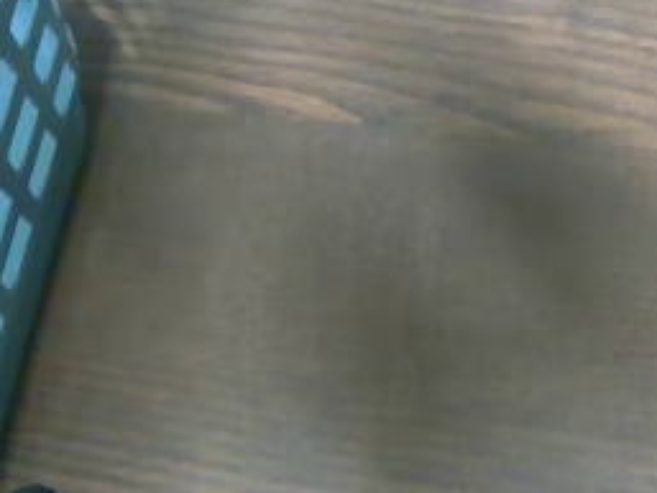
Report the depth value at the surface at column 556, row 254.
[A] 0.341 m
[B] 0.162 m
[A] 0.341 m
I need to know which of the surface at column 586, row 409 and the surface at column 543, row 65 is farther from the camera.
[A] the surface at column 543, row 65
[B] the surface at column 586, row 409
[A] the surface at column 543, row 65
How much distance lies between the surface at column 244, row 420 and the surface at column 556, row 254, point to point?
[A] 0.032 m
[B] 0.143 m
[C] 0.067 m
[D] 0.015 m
[B] 0.143 m
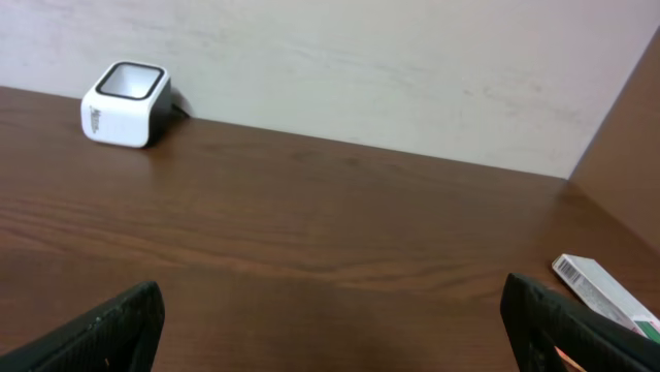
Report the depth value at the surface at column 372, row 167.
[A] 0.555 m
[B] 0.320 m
[A] 0.555 m
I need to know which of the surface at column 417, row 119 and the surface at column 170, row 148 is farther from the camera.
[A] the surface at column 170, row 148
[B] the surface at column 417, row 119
[B] the surface at column 417, row 119
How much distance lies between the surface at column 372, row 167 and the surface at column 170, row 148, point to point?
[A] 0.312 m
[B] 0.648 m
[A] 0.312 m
